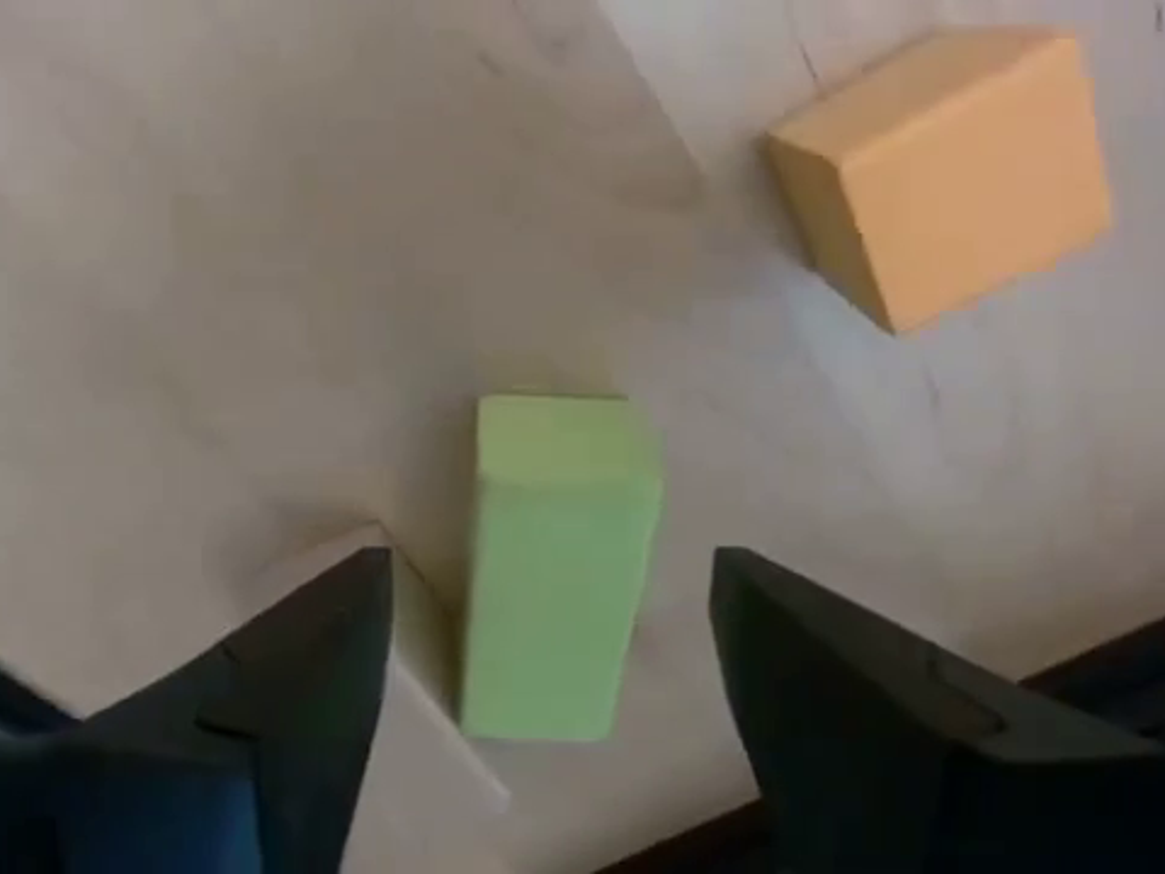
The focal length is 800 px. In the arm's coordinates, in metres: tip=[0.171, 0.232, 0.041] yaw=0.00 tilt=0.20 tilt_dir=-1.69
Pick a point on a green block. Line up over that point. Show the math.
Green block: at (566, 447)
Where the gripper would land: (546, 491)
Gap right in the picture ≈ 0.004 m
Gap up in the picture ≈ 0.002 m
Picture right, in the arm's axes = (cos(yaw), sin(yaw)) = (cos(0.00), sin(0.00)) = (1.000, 0.000)
Picture up, in the arm's axes = (-sin(yaw), cos(yaw)) = (0.000, 1.000)
Move = gap right × picture right + gap up × picture up = 0.004 × (1.000, 0.000) + 0.002 × (0.000, 1.000) = (0.004, 0.002) m
Goal = tip + move = (0.171, 0.232) + (0.004, 0.002) = (0.175, 0.234) m
Distance to move = √(0.004² + 0.002²) = 0.004 m
Already lined up (within 0.02 m)? 0.004 < 0.02, so yes
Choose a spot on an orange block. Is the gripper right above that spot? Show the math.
Orange block: at (940, 161)
Where the gripper would land: (546, 491)
Gap right in the picture ≈ 0.049 m
Gap up in the picture ≈ 0.051 m
Picture right, in the arm's axes = (cos(yaw), sin(yaw)) = (cos(0.00), sin(0.00)) = (1.000, 0.000)
Picture up, in the arm's axes = (-sin(yaw), cos(yaw)) = (0.000, 1.000)
Move = gap right × picture right + gap up × picture up = 0.049 × (1.000, 0.000) + 0.051 × (0.000, 1.000) = (0.049, 0.051) m
Goal = tip + move = (0.171, 0.232) + (0.049, 0.051) = (0.220, 0.283) m
Distance to move = √(0.049² + 0.051²) = 0.071 m
Lined up (within 0.02 m)? 0.071 ≥ 0.02, so no
